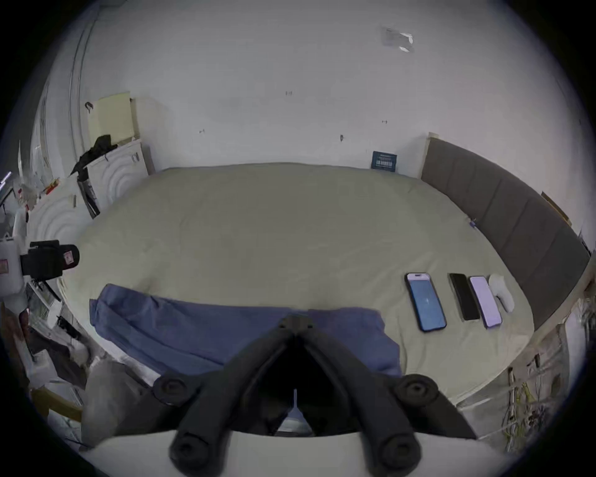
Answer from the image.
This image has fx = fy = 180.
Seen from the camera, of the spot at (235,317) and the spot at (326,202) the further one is the spot at (326,202).
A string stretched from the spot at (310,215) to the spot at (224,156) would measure 955 mm.
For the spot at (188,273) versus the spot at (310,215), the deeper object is the spot at (310,215).
